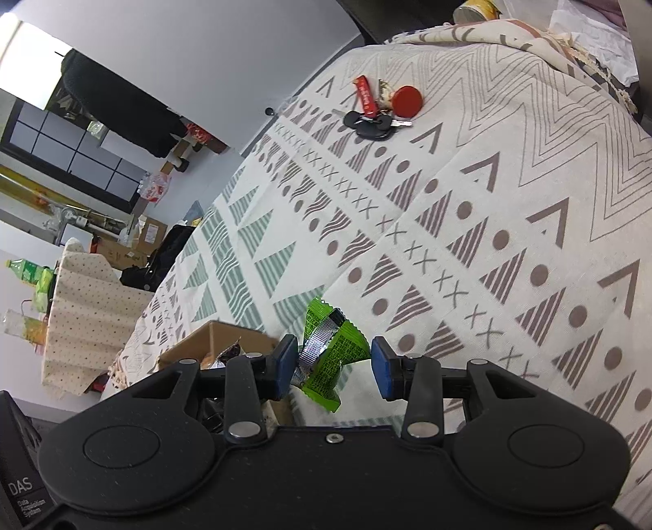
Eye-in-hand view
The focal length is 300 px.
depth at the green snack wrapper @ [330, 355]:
13.9 centimeters
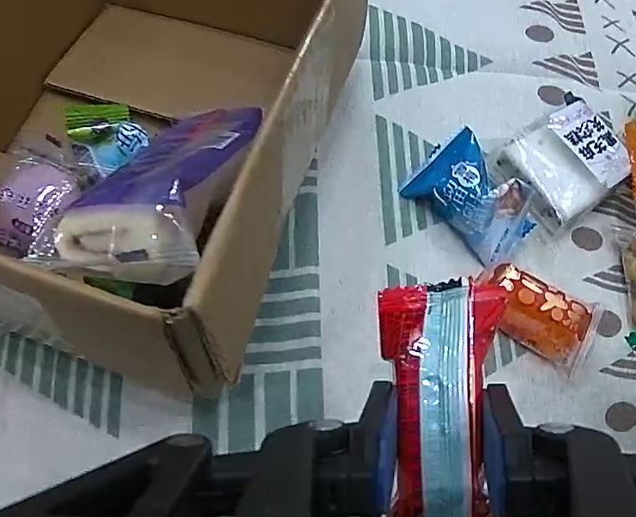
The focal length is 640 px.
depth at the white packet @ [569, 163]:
29.3 centimeters
